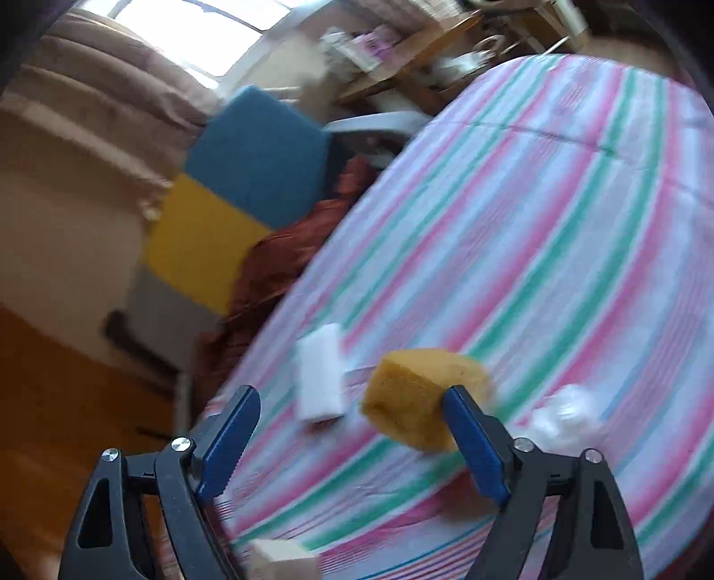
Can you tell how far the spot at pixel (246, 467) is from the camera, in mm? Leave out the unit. 328
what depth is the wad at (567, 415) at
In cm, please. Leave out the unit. 8.6
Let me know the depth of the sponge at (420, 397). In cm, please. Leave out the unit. 12.7
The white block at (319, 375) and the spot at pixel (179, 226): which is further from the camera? spot at pixel (179, 226)
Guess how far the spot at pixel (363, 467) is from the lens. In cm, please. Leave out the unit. 20.5
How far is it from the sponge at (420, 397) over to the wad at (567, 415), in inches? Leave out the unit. 2.9
